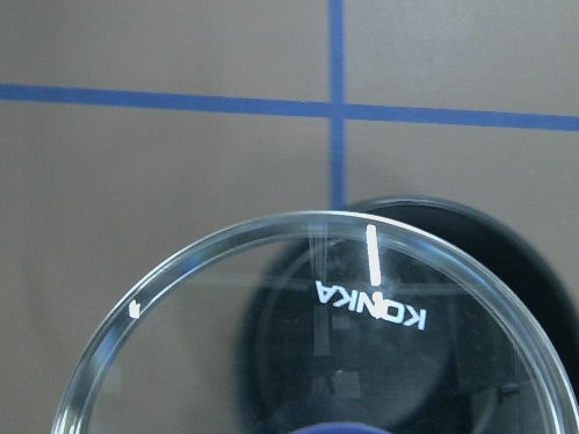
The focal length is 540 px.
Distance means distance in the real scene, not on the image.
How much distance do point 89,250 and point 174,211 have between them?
0.183 ft

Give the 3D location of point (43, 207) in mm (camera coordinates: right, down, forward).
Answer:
(-150, -6, 330)

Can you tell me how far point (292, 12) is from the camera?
1.149 ft

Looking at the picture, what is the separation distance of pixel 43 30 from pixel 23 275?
15.3cm

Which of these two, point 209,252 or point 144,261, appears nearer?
point 209,252

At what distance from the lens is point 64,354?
0.323 m

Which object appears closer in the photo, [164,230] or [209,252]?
[209,252]

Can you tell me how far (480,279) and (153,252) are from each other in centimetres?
19.9

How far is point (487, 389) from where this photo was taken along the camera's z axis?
0.229 metres

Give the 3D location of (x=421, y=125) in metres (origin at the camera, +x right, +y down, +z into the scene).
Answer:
(0.086, -0.059, 0.349)

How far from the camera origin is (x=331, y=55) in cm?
34.9

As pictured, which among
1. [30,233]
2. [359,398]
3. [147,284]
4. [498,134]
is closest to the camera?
[147,284]

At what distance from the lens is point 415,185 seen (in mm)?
345

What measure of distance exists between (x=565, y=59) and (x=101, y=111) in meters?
0.305

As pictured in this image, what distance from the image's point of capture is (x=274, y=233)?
0.218 metres

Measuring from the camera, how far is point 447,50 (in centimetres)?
35.4

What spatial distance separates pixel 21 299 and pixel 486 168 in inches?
11.85

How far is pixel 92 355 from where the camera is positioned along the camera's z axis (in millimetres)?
206

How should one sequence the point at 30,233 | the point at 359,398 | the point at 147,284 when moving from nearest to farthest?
the point at 147,284 → the point at 359,398 → the point at 30,233

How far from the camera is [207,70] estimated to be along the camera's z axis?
344mm

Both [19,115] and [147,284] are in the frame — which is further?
[19,115]

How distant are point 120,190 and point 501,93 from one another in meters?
0.254

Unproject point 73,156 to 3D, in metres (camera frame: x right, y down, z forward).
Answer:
(-0.133, -0.038, 0.334)
